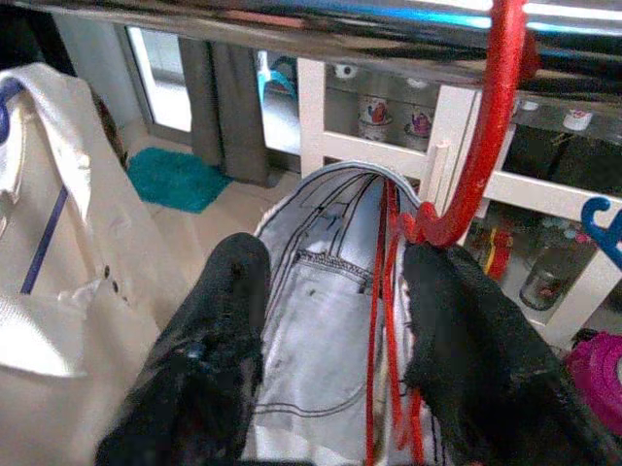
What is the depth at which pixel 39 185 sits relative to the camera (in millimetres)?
318

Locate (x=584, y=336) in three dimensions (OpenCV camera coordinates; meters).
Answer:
(0.640, 0.255, 0.911)

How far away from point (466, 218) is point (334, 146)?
0.849m

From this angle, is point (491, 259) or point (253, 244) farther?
point (491, 259)

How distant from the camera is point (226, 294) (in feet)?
0.238

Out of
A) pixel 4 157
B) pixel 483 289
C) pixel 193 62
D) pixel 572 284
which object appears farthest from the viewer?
pixel 193 62

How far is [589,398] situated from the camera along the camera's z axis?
78.1cm

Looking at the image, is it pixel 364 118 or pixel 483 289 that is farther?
pixel 364 118

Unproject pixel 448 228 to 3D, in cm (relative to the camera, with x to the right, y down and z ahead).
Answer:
(2.6, 0.0, 7.3)

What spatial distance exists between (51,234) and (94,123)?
115 millimetres

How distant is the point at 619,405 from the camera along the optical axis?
75.3 centimetres

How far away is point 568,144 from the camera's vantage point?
2.358ft

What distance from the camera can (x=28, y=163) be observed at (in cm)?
30.7

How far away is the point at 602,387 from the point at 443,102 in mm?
645

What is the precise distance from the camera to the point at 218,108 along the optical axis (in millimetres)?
1320

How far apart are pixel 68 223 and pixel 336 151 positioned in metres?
0.642

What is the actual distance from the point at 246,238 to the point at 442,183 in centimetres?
78.5

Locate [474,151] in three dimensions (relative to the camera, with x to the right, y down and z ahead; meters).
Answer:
(0.028, -0.013, 0.066)

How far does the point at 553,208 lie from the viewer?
2.446 feet

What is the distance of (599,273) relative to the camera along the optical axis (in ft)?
2.591

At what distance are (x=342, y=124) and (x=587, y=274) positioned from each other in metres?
0.610

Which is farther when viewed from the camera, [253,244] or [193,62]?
[193,62]

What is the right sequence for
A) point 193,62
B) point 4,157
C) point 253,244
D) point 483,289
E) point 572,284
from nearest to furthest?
point 483,289
point 253,244
point 4,157
point 572,284
point 193,62
